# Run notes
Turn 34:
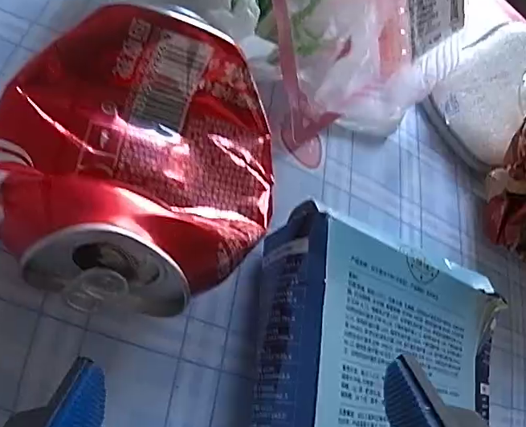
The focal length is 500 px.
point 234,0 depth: 18 cm
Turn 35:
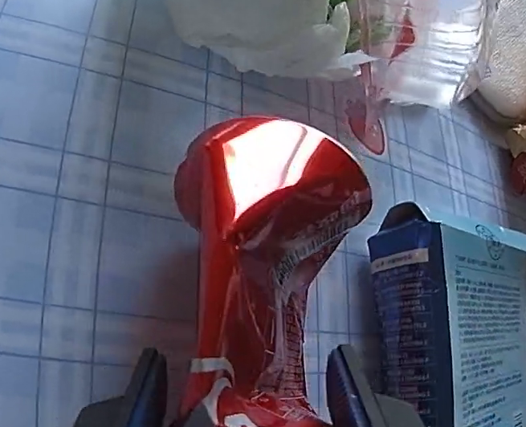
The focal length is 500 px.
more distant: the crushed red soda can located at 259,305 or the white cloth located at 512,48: The white cloth
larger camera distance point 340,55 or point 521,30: Point 521,30
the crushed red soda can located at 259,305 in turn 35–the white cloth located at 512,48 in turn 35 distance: 31 cm
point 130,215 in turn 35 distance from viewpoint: 16 cm
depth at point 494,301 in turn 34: 23 cm
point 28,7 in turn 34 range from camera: 19 cm
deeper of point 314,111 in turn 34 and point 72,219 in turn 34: Point 314,111 in turn 34
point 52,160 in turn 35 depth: 15 cm
